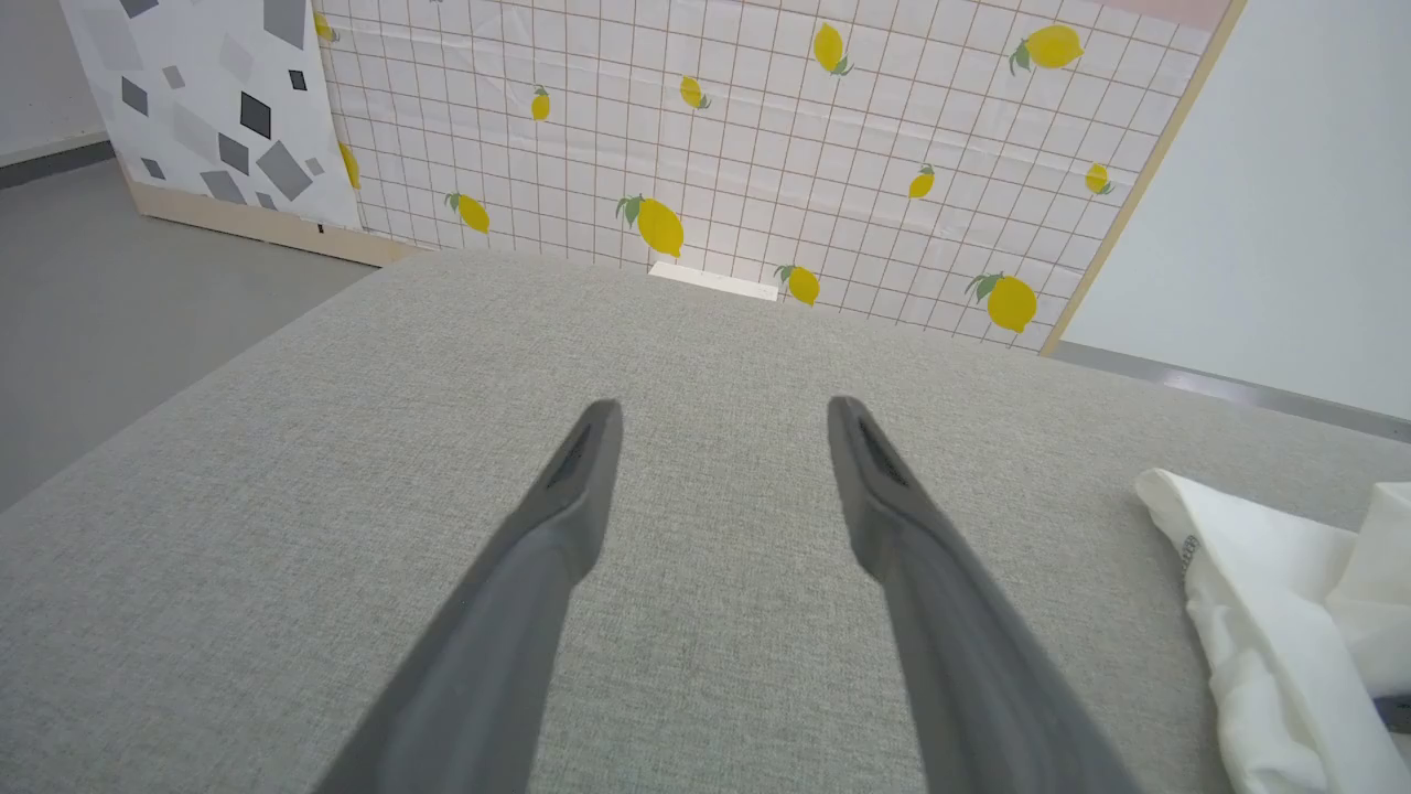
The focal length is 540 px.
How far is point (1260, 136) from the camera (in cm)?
84.2
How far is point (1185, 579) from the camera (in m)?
0.235
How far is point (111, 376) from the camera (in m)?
0.793
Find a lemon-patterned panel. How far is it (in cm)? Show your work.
Location: (772, 130)
Opposite edges: (362, 175), (1139, 175)
Span in pixels = 1139 - 362 = 777 px
Physical span ≈ 126.8 cm
Depth = focal length * physical span / span in pixels = 540 * 126.8 / 777 = 88.1 cm
